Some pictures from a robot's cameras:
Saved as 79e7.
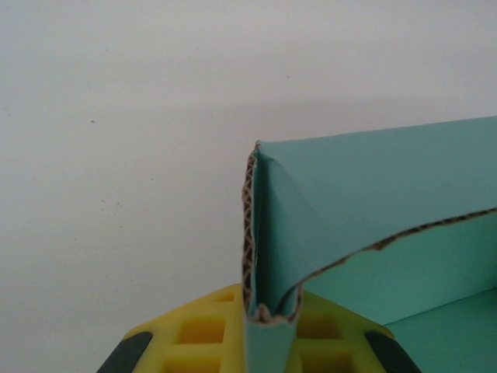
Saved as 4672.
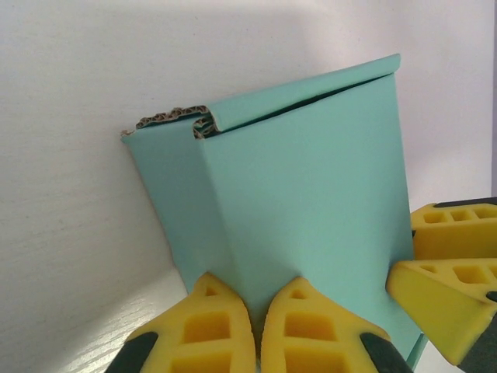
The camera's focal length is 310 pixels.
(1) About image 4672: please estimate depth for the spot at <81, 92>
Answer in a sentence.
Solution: The z-distance from the camera to the spot at <81, 92> is 8.6 centimetres.
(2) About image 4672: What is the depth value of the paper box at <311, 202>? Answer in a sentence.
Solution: Looking through the camera, the paper box at <311, 202> is about 8.7 centimetres away.
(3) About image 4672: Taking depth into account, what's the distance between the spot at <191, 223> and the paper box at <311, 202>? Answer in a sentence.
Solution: The direct distance between the spot at <191, 223> and the paper box at <311, 202> works out to 3.4 centimetres.
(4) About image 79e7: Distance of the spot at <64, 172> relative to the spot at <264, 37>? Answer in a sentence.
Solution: As the crow flies, the spot at <264, 37> to the spot at <64, 172> is 21.8 centimetres.
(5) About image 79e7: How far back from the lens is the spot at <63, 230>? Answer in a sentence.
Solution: By my estimate, the spot at <63, 230> is 18.9 centimetres from the camera.
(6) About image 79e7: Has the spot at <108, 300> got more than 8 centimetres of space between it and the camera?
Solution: yes
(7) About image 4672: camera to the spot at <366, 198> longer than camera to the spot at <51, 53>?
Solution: yes
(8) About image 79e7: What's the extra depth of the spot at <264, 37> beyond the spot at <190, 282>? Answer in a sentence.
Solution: The camera's distance to the spot at <264, 37> is greater than its distance to the spot at <190, 282> by 11.2 centimetres.
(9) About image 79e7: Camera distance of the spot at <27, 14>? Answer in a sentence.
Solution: The camera is separated from the spot at <27, 14> by 26.4 centimetres.
